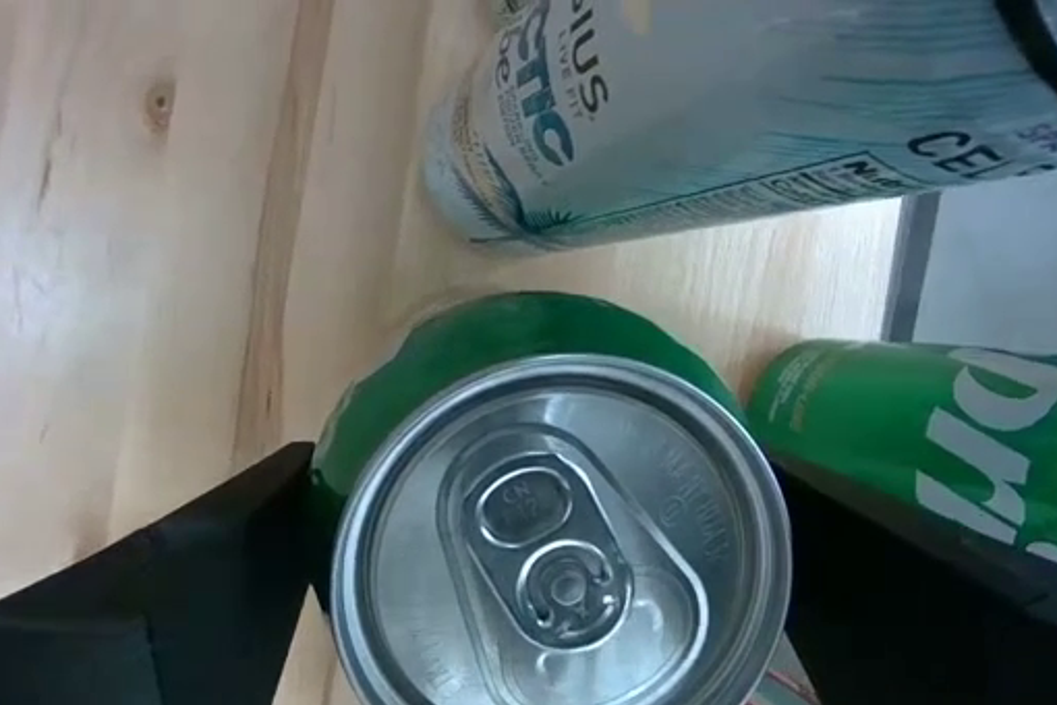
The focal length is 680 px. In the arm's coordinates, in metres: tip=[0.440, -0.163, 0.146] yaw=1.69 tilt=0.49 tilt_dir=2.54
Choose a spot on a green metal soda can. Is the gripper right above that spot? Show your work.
Green metal soda can: at (560, 546)
Where the gripper would land: (549, 478)
Offset right in the image ≈ -0.011 m
Offset up in the image ≈ -0.004 m
Image right, in the arm's axes = (cos(yaw), sin(yaw)) = (cos(1.69), sin(1.69)) = (-0.119, 0.993)
Image up, in the arm's axes = (-sin(yaw), cos(yaw)) = (-0.993, -0.119)
Move = offset right × image right + offset up × image up = -0.011 × (-0.119, 0.993) + (-0.004) × (-0.993, -0.119) = (0.005, -0.010) m
Goal = tip + move = (0.440, -0.163) + (0.005, -0.010) = (0.445, -0.173) m
Distance to move = √(0.005² + (-0.010)²) = 0.011 m
Lined up (within 0.02 m)? 0.011 < 0.02, so yes
